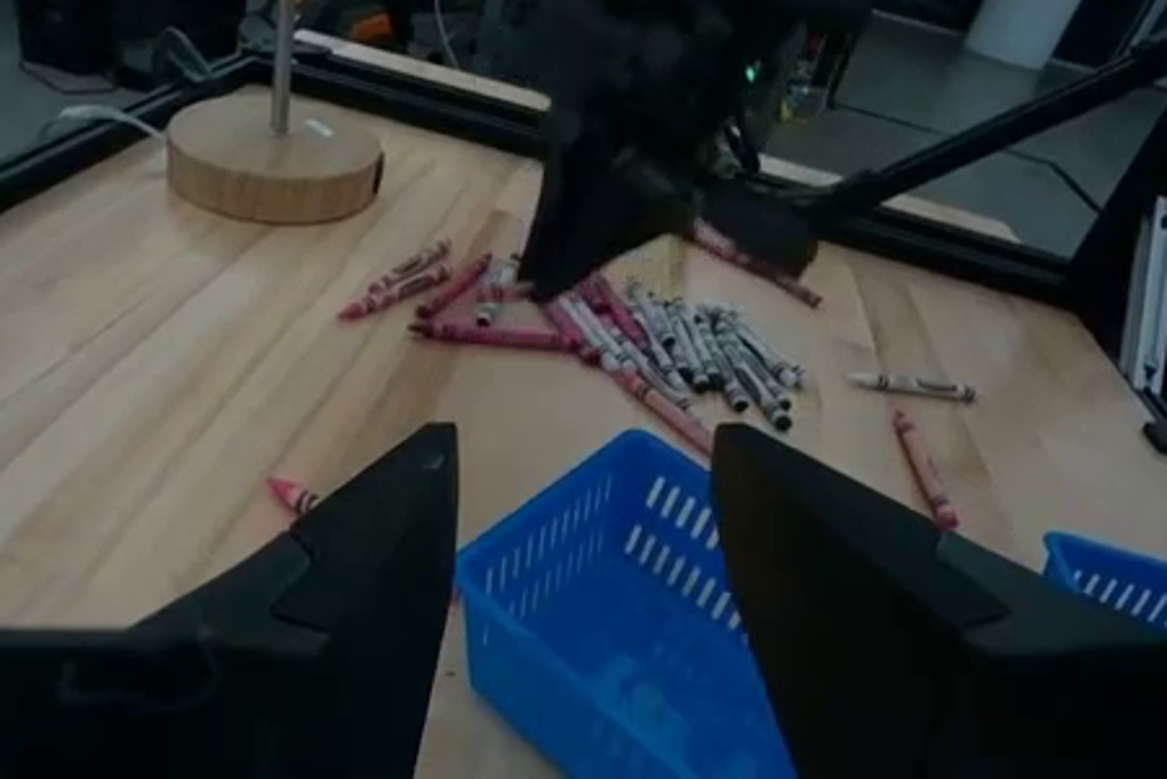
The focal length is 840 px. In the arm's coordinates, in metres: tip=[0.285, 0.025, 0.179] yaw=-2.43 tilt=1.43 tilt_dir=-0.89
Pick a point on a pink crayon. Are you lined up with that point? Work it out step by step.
Pink crayon: at (291, 493)
Going straight down, the gripper lands: below the picture
Error right in the picture ≈ -0.071 m
Error up in the picture ≈ 0.178 m
Picture right, in the arm's axes = (cos(yaw), sin(yaw)) = (cos(-2.43), sin(-2.43)) = (-0.757, -0.653)
Picture up, in the arm's axes = (-sin(yaw), cos(yaw)) = (0.653, -0.757)
Move = error right × picture right + error up × picture up = -0.071 × (-0.757, -0.653) + 0.178 × (0.653, -0.757) = (0.170, -0.088) m
New position = tip + move = (0.285, 0.025) + (0.170, -0.088) = (0.455, -0.063) m
Length of the move = √(0.170² + (-0.088)²) = 0.191 m
Lined up (within 0.02 m)? 0.191 ≥ 0.02, so no
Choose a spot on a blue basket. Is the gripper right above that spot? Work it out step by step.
Blue basket: at (606, 637)
Going straight down, the gripper lands: below the picture
Error right in the picture ≈ 0.059 m
Error up in the picture ≈ 0.133 m
Picture right, in the arm's axes = (cos(yaw), sin(yaw)) = (cos(-2.43), sin(-2.43)) = (-0.757, -0.653)
Picture up, in the arm's axes = (-sin(yaw), cos(yaw)) = (0.653, -0.757)
Move = error right × picture right + error up × picture up = 0.059 × (-0.757, -0.653) + 0.133 × (0.653, -0.757) = (0.042, -0.139) m
New position = tip + move = (0.285, 0.025) + (0.042, -0.139) = (0.327, -0.114) m
Length of the move = √(0.042² + (-0.139)²) = 0.145 m
Lined up (within 0.02 m)? 0.145 ≥ 0.02, so no
